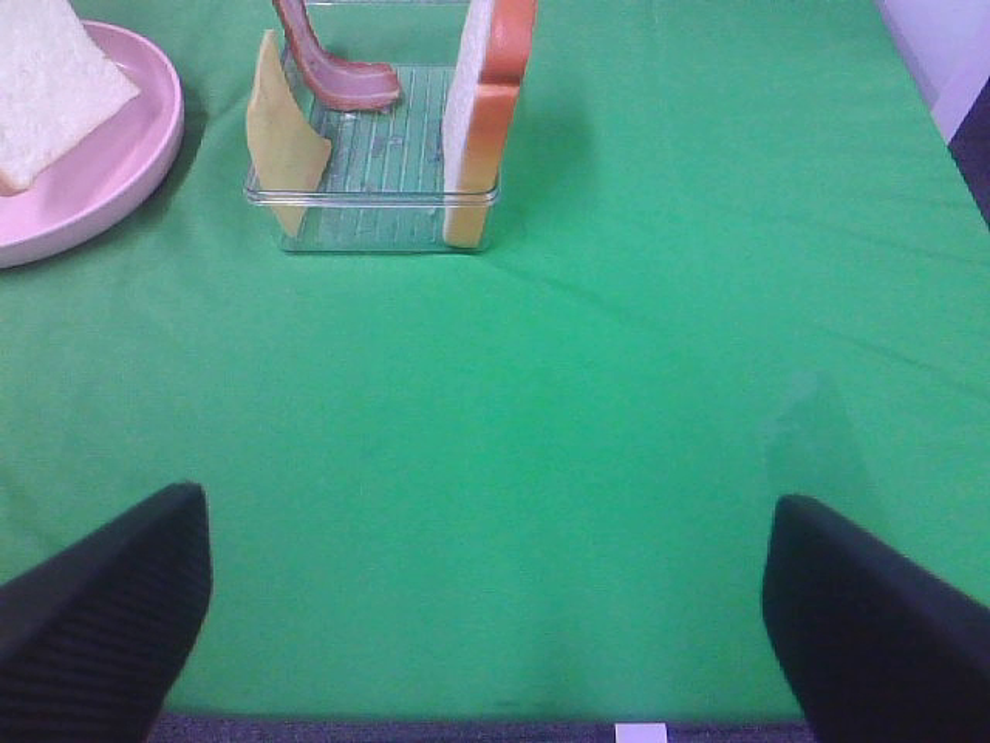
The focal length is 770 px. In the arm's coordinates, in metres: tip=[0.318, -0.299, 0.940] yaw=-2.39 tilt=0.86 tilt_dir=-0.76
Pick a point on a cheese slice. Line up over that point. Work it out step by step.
Cheese slice: at (290, 155)
Where the gripper would land: (513, 678)
Error right in the image: about -0.122 m
Error up in the image: about 0.270 m
Image right, in the arm's axes = (cos(yaw), sin(yaw)) = (cos(-2.39), sin(-2.39)) = (-0.731, -0.683)
Image up, in the arm's axes = (-sin(yaw), cos(yaw)) = (0.683, -0.731)
Move = error right * image right + error up * image up = -0.122 * (-0.731, -0.683) + 0.270 * (0.683, -0.731) = (0.274, -0.114) m
Target = tip + move = (0.318, -0.299) + (0.274, -0.114) = (0.592, -0.413) m
Length of the move = sqrt(0.274^2 + (-0.114)^2) = 0.297 m
Lined up to begin with (within 0.02 m)? 0.297 >= 0.02, so no
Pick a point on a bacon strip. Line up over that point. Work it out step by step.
Bacon strip: at (348, 85)
Where the gripper would land: (513, 678)
Error right in the image: about -0.103 m
Error up in the image: about 0.358 m
Image right, in the arm's axes = (cos(yaw), sin(yaw)) = (cos(-2.39), sin(-2.39)) = (-0.731, -0.683)
Image up, in the arm's axes = (-sin(yaw), cos(yaw)) = (0.683, -0.731)
Move = error right * image right + error up * image up = -0.103 * (-0.731, -0.683) + 0.358 * (0.683, -0.731) = (0.320, -0.191) m
Target = tip + move = (0.318, -0.299) + (0.320, -0.191) = (0.638, -0.490) m
Length of the move = sqrt(0.320^2 + (-0.191)^2) = 0.373 m
Lined up to begin with (within 0.02 m)? 0.373 >= 0.02, so no
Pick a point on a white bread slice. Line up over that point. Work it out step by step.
White bread slice: at (64, 89)
Where the gripper would land: (513, 678)
Error right in the image: about -0.248 m
Error up in the image: about 0.304 m
Image right, in the arm's axes = (cos(yaw), sin(yaw)) = (cos(-2.39), sin(-2.39)) = (-0.731, -0.683)
Image up, in the arm's axes = (-sin(yaw), cos(yaw)) = (0.683, -0.731)
Move = error right * image right + error up * image up = -0.248 * (-0.731, -0.683) + 0.304 * (0.683, -0.731) = (0.389, -0.053) m
Target = tip + move = (0.318, -0.299) + (0.389, -0.053) = (0.707, -0.352) m
Length of the move = sqrt(0.389^2 + (-0.053)^2) = 0.393 m
Lined up to begin with (within 0.02 m)? 0.393 >= 0.02, so no
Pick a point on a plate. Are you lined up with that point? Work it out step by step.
Plate: at (112, 171)
Where the gripper would land: (513, 678)
Error right in the image: about -0.237 m
Error up in the image: about 0.283 m
Image right, in the arm's axes = (cos(yaw), sin(yaw)) = (cos(-2.39), sin(-2.39)) = (-0.731, -0.683)
Image up, in the arm's axes = (-sin(yaw), cos(yaw)) = (0.683, -0.731)
Move = error right * image right + error up * image up = -0.237 * (-0.731, -0.683) + 0.283 * (0.683, -0.731) = (0.367, -0.045) m
Target = tip + move = (0.318, -0.299) + (0.367, -0.045) = (0.685, -0.344) m
Length of the move = sqrt(0.367^2 + (-0.045)^2) = 0.370 m
Lined up (within 0.02 m)? 0.370 >= 0.02, so no
